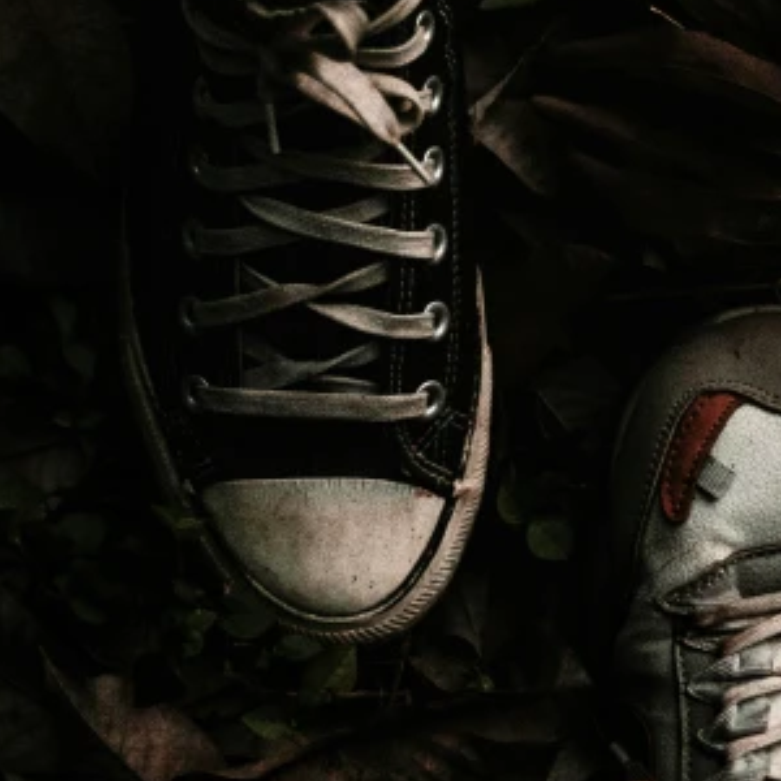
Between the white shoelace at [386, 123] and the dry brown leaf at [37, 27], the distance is 11.9 cm.
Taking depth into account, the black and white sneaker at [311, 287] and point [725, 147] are 12.7 cm apart.
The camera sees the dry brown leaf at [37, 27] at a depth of 78.3 cm.
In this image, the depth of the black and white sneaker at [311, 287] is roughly 76.3 cm.
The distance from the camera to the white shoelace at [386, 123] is 73.6 cm.
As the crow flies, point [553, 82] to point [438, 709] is 18.8 cm.
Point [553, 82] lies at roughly 80.1 cm from the camera.
